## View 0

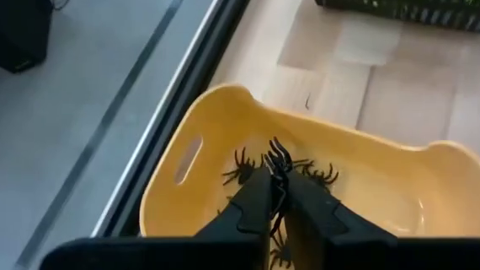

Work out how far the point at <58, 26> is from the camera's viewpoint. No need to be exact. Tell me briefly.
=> Roughly 196 centimeters.
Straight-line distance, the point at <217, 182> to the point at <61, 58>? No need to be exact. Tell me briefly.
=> Best guess: 205 centimeters.
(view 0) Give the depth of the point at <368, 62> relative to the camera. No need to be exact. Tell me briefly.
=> The depth is 20 centimeters.
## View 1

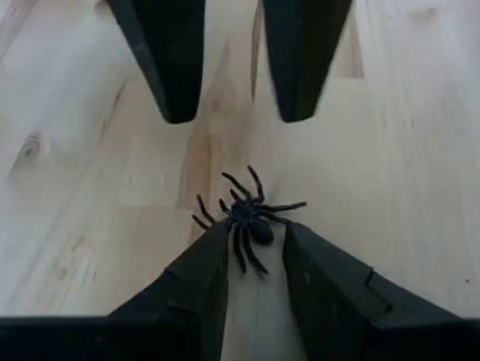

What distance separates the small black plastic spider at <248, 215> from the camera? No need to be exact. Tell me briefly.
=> It's about 11 centimeters away.
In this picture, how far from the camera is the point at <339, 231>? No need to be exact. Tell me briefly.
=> 11 centimeters.
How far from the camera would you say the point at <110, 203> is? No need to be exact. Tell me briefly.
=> Somewhere near 12 centimeters.
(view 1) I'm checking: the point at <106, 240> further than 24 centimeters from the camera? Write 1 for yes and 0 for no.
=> 0
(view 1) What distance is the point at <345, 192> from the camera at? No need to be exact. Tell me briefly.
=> I'd estimate 12 centimeters.
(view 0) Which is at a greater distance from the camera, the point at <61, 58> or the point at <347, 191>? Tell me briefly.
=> The point at <61, 58>.
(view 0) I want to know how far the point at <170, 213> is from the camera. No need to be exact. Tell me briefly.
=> Roughly 16 centimeters.
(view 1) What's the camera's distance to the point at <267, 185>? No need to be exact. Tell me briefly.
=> That's 12 centimeters.
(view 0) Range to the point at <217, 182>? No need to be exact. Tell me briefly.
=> It's roughly 20 centimeters from the lens.
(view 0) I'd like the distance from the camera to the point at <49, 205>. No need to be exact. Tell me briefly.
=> 139 centimeters or so.
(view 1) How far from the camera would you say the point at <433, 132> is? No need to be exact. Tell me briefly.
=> About 13 centimeters.
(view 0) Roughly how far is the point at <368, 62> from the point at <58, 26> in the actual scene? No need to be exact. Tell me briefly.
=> About 234 centimeters apart.
